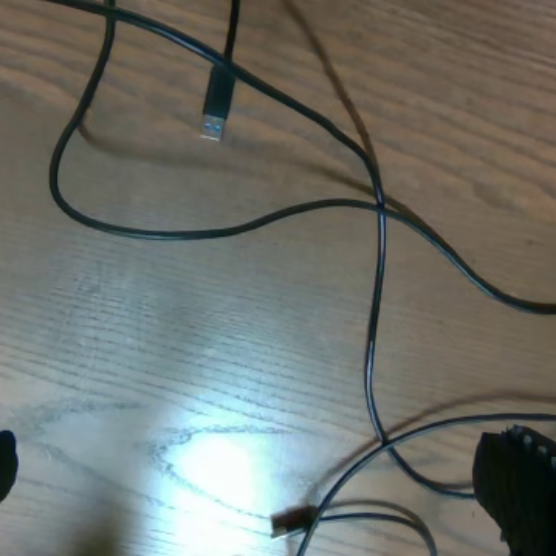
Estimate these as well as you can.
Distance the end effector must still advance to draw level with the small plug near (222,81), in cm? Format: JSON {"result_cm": 24.7}
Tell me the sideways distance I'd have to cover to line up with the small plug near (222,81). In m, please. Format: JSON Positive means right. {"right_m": -0.015}
